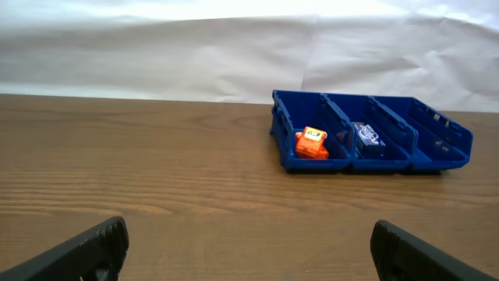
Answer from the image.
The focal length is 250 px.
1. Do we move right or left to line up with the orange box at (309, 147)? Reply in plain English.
The side of the gripper that the orange box at (309, 147) is on is the right.
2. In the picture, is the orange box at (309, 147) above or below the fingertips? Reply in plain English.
In the picture, the orange box at (309, 147) is above the fingertips.
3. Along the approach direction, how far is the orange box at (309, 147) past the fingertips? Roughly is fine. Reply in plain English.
The axial distance from the jaws to the orange box at (309, 147) is 28 centimeters.
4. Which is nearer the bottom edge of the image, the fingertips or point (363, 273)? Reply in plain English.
Point (363, 273) is closer to the bottom edge than the fingertips.
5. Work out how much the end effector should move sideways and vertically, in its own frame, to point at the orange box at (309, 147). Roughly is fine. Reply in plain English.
Aligning the claw with the orange box at (309, 147) in the gripper's frame takes 8 centimeters right and 11 centimeters down.
